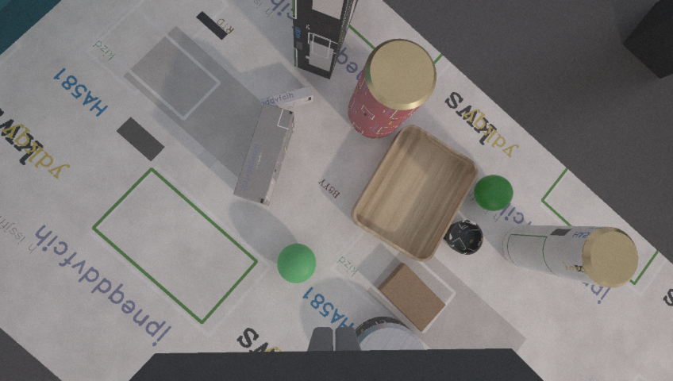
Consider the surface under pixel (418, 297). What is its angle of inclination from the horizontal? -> 0°.
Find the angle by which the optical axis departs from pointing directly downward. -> 7°.
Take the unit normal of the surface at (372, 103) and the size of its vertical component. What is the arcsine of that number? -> 0°.
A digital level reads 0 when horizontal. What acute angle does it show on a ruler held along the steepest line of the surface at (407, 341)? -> 0°.
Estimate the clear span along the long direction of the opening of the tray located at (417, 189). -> 5 in.
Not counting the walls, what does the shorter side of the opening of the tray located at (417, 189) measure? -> 4 in.
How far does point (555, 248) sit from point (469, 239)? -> 4 in.
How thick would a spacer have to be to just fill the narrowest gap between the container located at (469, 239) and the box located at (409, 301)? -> 2 in.
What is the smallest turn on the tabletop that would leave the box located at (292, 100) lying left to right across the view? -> 18°.
